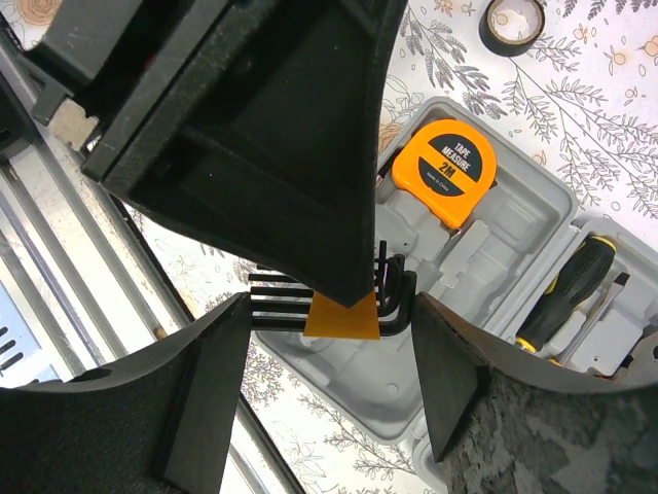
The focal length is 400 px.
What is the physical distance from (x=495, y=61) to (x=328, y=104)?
25.4cm

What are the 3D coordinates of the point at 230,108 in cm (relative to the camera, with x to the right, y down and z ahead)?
(-2.2, -3.1, 8.6)

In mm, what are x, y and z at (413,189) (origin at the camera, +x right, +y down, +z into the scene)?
(52, -39, 256)

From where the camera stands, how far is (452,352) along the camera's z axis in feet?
0.314

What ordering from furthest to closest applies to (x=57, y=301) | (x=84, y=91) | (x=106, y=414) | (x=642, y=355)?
(x=57, y=301) > (x=642, y=355) > (x=84, y=91) > (x=106, y=414)

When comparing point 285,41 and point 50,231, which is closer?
point 285,41

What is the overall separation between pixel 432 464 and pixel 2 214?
0.342m

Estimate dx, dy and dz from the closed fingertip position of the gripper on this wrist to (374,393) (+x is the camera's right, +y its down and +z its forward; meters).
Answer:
(0.028, 0.075, 0.116)

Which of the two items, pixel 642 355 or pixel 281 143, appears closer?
pixel 281 143

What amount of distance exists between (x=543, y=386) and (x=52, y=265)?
322 millimetres

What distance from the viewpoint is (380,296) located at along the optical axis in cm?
14.1

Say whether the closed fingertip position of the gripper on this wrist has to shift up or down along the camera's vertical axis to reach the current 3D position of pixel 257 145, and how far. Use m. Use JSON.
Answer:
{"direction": "up", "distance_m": 0.043}

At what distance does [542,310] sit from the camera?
0.249 metres

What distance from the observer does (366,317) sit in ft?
0.466

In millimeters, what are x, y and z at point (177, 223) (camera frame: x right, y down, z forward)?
(-37, -7, 94)

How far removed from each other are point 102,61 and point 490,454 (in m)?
0.102

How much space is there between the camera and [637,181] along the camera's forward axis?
27.8cm

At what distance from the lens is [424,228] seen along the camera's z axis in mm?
263

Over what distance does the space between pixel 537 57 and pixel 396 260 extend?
0.793 ft

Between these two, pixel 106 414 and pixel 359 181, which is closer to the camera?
pixel 106 414

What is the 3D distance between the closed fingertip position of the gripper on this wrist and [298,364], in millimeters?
117

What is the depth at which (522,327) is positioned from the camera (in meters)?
0.250

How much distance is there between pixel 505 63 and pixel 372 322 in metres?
0.244

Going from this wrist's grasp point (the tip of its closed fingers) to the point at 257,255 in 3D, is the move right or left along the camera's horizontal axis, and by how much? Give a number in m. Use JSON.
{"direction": "left", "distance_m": 0.020}

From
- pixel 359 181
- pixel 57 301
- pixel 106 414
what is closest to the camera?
pixel 106 414

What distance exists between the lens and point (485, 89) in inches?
11.28

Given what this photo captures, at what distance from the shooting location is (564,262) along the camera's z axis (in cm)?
25.1
